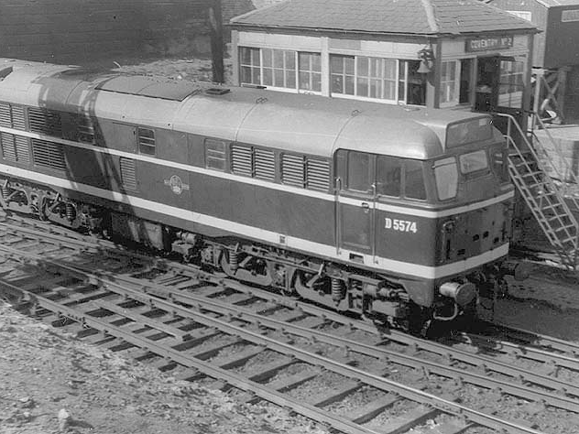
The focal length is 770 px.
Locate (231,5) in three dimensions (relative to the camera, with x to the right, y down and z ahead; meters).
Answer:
(-2.43, -8.85, 32.27)

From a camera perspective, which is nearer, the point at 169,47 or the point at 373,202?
the point at 373,202

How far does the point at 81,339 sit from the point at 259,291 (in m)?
3.19

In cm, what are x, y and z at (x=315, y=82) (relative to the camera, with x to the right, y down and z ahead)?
(60, -308, 1773)

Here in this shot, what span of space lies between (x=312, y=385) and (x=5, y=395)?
12.6 ft

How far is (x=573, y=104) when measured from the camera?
2785 centimetres

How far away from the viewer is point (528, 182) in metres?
15.8

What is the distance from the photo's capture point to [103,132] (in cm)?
1487

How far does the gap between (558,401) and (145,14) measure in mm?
24688

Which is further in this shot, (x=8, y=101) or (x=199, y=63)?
(x=199, y=63)

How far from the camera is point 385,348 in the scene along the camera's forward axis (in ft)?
37.2

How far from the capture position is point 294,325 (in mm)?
11883

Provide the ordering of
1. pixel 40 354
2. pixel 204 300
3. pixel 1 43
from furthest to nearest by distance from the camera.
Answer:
pixel 1 43, pixel 204 300, pixel 40 354

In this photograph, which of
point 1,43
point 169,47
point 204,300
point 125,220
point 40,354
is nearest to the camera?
point 40,354

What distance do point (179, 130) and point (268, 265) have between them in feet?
9.30

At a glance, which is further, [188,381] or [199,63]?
[199,63]

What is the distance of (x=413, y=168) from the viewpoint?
34.6ft

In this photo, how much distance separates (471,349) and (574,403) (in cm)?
198

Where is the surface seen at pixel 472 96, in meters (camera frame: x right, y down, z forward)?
(3.87, -2.55, 16.33)

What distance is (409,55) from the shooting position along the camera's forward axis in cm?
1568

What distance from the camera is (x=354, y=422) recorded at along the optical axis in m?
9.10

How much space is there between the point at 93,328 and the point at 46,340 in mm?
1171

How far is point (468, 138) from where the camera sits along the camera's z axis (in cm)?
1111
